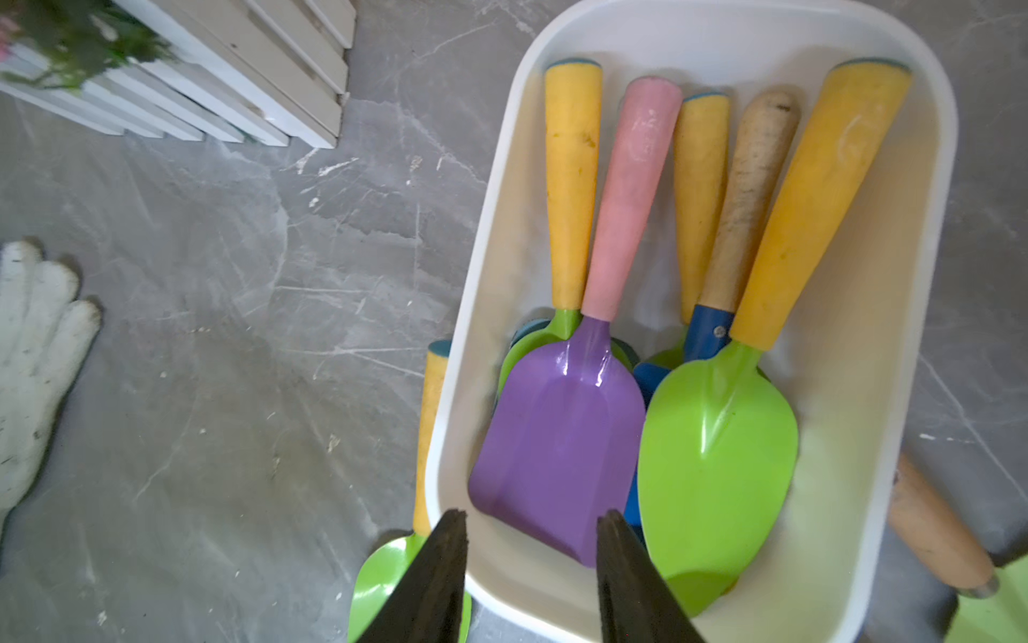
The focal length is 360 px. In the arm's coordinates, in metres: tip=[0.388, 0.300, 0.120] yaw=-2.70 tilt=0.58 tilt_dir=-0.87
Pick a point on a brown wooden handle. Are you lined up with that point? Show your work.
Brown wooden handle: at (926, 523)
Spot straight below the gripper: (549, 452)
Error right in the image ≈ 0.158 m
Error up in the image ≈ -0.022 m
Image right, in the arm's axes = (cos(yaw), sin(yaw)) = (cos(-2.70), sin(-2.70)) = (-0.904, -0.427)
Image up, in the arm's axes = (-sin(yaw), cos(yaw)) = (0.427, -0.904)
Move = error right × image right + error up × image up = 0.158 × (-0.904, -0.427) + (-0.022) × (0.427, -0.904) = (-0.152, -0.048) m
Goal = tip + move = (0.388, 0.300) + (-0.152, -0.048) = (0.236, 0.252) m
Length of the move = √((-0.152)² + (-0.048)²) = 0.159 m
Lined up (within 0.02 m)? 0.159 ≥ 0.02, so no
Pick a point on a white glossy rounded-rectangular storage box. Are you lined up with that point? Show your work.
White glossy rounded-rectangular storage box: at (840, 363)
Spot straight below the gripper: (549, 452)
Error right in the image ≈ 0.118 m
Error up in the image ≈ 0.042 m
Image right, in the arm's axes = (cos(yaw), sin(yaw)) = (cos(-2.70), sin(-2.70)) = (-0.904, -0.427)
Image up, in the arm's axes = (-sin(yaw), cos(yaw)) = (0.427, -0.904)
Move = error right × image right + error up × image up = 0.118 × (-0.904, -0.427) + 0.042 × (0.427, -0.904) = (-0.089, -0.088) m
Goal = tip + move = (0.388, 0.300) + (-0.089, -0.088) = (0.299, 0.212) m
Length of the move = √((-0.089)² + (-0.088)²) = 0.125 m
Lined up (within 0.02 m)? 0.125 ≥ 0.02, so no
